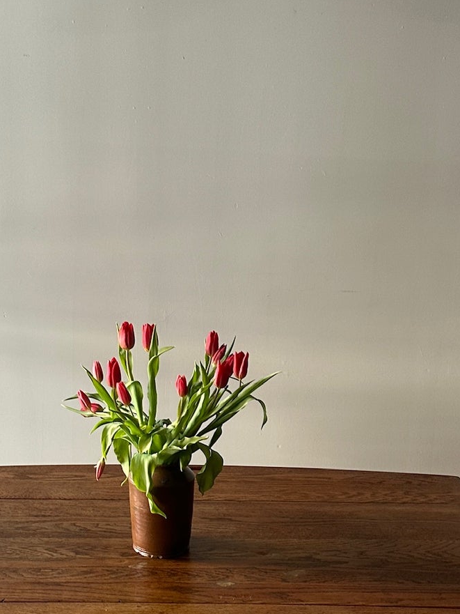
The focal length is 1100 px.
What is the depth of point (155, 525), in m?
1.97
